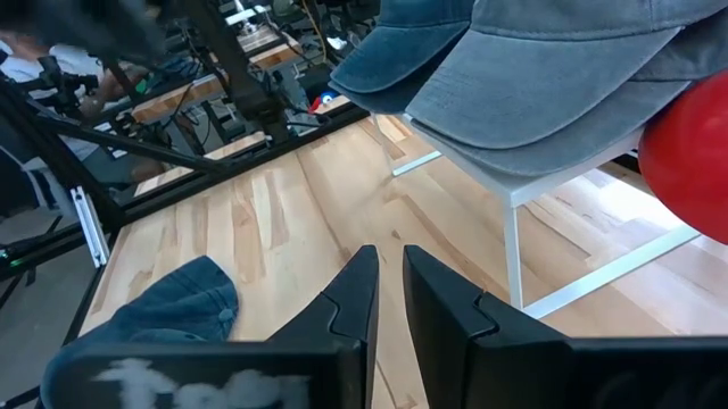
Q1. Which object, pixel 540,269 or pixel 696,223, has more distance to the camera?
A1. pixel 540,269

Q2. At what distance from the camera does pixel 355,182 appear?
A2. 23.7in

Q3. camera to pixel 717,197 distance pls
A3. 7.6in

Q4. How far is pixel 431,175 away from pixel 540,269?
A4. 8.9in

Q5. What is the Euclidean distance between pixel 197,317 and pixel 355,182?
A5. 11.9in

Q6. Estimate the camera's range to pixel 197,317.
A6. 16.8in

